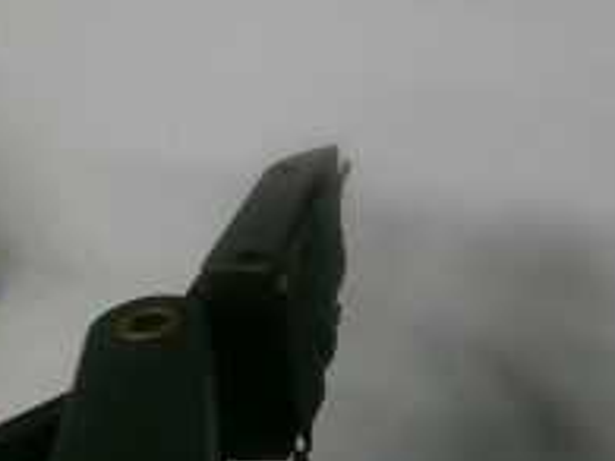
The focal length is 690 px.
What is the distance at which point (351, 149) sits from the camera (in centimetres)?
15.9

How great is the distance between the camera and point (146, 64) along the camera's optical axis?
0.600 ft

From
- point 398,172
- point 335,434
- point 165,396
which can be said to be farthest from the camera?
point 398,172

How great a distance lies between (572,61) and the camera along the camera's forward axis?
6.40 inches

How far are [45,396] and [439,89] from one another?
106 millimetres

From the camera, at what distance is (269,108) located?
0.555 feet

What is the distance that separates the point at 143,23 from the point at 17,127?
0.138ft

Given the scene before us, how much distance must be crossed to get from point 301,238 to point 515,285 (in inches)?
2.78

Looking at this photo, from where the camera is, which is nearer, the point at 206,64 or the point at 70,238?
the point at 70,238

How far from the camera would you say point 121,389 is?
0.065 metres

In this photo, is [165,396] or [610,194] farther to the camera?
[610,194]

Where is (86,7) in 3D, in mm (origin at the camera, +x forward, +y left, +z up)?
(197, 60, 62)

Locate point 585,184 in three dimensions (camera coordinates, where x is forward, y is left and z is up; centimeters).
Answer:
(14.5, -6.2, 1.0)

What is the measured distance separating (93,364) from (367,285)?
0.080m

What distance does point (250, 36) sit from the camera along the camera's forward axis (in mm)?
182

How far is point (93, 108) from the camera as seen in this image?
0.583ft

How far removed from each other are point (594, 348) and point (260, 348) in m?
0.079

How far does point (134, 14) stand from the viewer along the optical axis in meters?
0.193

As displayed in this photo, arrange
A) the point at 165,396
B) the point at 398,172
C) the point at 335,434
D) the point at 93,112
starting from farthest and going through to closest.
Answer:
the point at 93,112
the point at 398,172
the point at 335,434
the point at 165,396

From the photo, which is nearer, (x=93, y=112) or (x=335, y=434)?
(x=335, y=434)

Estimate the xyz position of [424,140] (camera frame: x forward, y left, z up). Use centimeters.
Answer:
(15.7, -2.7, 2.1)

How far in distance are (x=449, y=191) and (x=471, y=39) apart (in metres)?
0.047

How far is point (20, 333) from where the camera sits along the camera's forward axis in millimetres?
150
